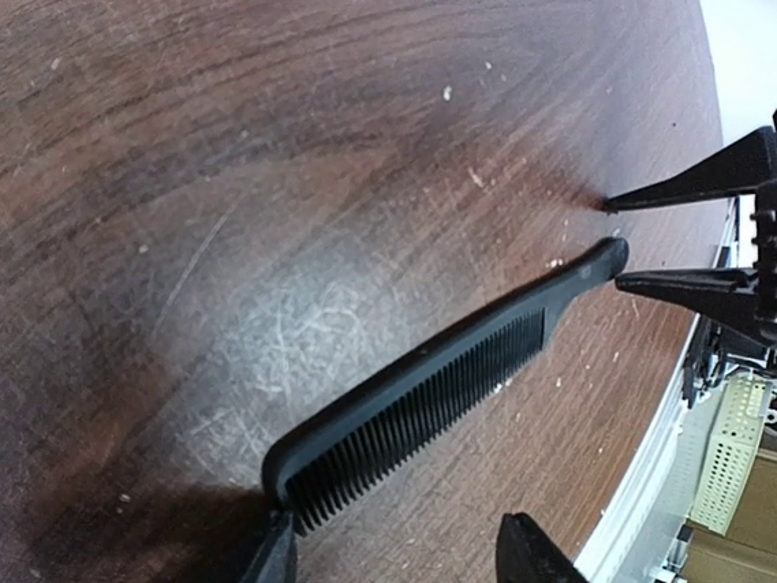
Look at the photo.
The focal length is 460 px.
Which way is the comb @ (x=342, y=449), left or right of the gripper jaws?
left
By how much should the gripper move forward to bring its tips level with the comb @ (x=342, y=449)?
around 0.016 meters
